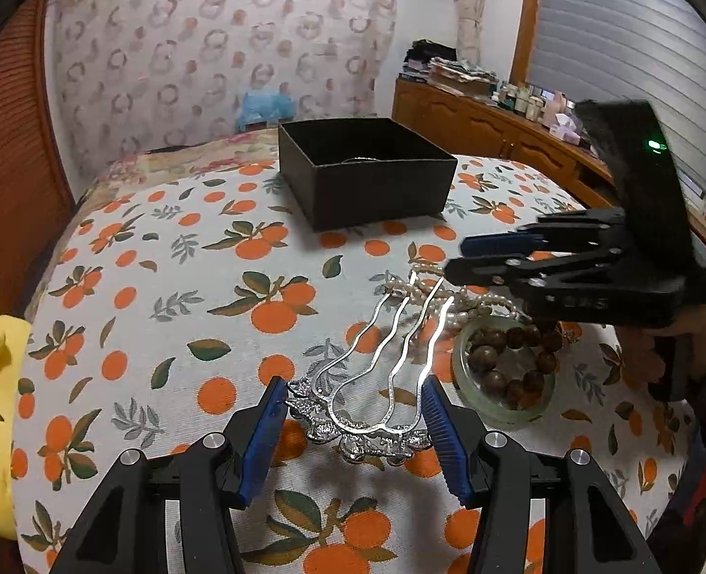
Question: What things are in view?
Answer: There is an open black box, a silver comb-like ornament, strands of pearly beads, brown beads, a pale green ring-shaped item, two grippers and a patterned cloth.

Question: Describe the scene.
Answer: Jewelry and an open black box sit on a white cloth printed with oranges and leaves. One gripper reaches in from the bottom around a silver ornament, while another, held by a hand, comes in from the right. Behind them are a patterned curtain and a wooden cabinet with clutter on top.

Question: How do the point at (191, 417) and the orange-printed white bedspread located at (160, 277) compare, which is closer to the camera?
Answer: the point at (191, 417)

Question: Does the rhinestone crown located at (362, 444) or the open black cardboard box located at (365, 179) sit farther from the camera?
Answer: the open black cardboard box

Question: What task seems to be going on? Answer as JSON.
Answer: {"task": "handling jewelry with grippers, possibly to put it in the box"}

